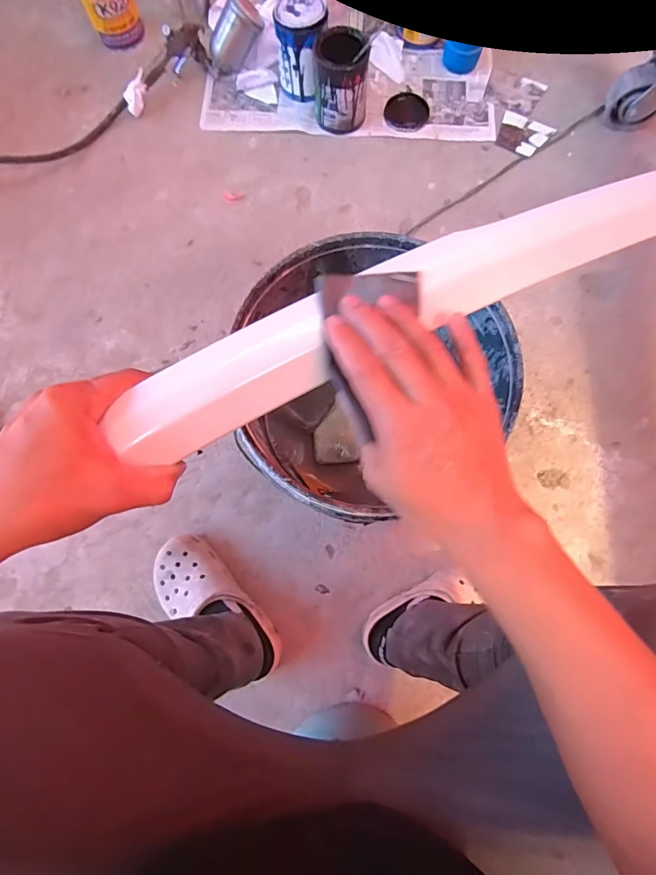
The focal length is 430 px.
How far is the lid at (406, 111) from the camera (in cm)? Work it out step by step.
Endpoints: (383, 111), (429, 111)
True size ≈ 9.9 cm
Size in the image = 429 − 383 = 46 px
Depth = focal length × true size ÷ size in the image = 430 × 9.9 ÷ 46 = 92.5 cm
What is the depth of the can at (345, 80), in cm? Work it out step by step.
Endpoints: (341, 25), (341, 134)
True size ≈ 21.5 cm
Size in the image = 134 − 25 = 109 px
Depth = focal length × true size ÷ size in the image = 430 × 21.5 ÷ 109 = 84.8 cm
